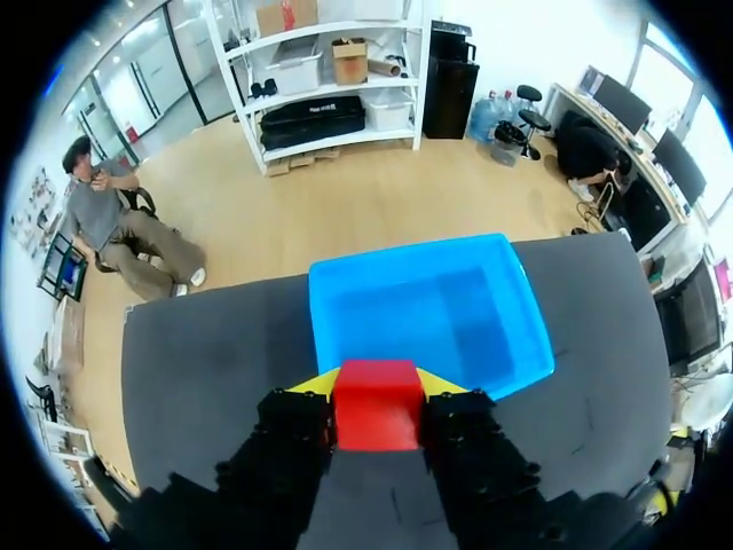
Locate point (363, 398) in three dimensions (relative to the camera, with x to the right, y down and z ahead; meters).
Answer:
(-0.006, 0.047, 0.088)

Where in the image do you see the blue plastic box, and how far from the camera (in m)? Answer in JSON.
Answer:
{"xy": [458, 332], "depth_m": 0.273}

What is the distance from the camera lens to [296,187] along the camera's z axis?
4.609 feet

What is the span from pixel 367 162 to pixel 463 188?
0.653 metres

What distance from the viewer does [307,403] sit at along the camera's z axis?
80 millimetres

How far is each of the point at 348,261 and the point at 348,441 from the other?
175mm

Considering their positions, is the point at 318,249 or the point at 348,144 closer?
the point at 318,249

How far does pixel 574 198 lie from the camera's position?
4.630 ft

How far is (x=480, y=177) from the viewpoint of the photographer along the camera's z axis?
1.428 metres

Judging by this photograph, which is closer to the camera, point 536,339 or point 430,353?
point 536,339

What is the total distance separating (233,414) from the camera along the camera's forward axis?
0.229 meters

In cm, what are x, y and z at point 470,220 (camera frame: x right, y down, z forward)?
(52.4, -33.8, 126.8)

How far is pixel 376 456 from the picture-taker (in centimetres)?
21.5

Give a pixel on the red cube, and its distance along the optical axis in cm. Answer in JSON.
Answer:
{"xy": [377, 422], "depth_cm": 8.6}

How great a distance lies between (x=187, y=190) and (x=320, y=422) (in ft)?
7.633

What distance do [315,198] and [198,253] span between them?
819 millimetres

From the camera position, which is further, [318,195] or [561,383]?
[318,195]

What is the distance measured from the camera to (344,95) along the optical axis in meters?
1.360

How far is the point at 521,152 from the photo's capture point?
5.061ft
